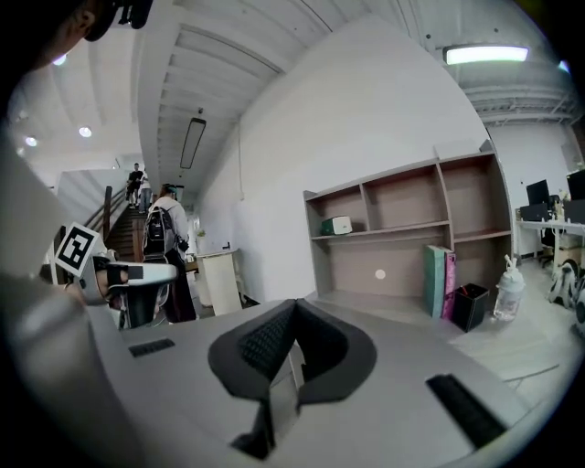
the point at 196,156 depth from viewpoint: 7.4 feet
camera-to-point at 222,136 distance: 6.4 feet
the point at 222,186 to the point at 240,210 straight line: 2.9 feet
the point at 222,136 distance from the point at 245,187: 4.7 feet
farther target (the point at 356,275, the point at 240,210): the point at 240,210
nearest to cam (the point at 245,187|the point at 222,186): the point at 245,187
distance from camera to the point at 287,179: 3.3 feet
